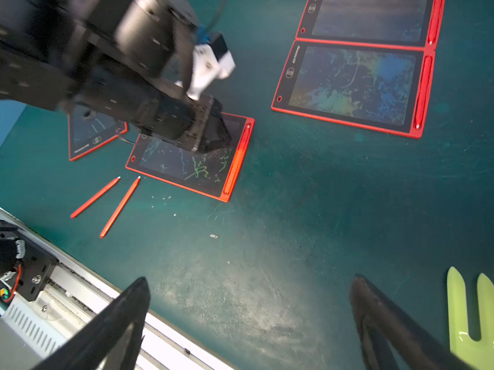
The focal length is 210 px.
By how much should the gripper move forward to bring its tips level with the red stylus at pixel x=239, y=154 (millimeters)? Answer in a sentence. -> Counting only the direction the gripper points, the red stylus at pixel x=239, y=154 is ahead of the jaw tips by 272 mm.
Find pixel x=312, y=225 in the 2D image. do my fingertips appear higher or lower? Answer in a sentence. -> In the 2D image, the fingertips appear lower than pixel x=312, y=225.
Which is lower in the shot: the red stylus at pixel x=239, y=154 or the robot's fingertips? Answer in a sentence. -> In the shot, the robot's fingertips appear lower than the red stylus at pixel x=239, y=154.
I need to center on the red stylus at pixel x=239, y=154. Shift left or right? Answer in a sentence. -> To reach the red stylus at pixel x=239, y=154, the hand has to go left.
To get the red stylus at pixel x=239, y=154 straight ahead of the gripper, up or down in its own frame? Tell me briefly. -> Move the gripper down.
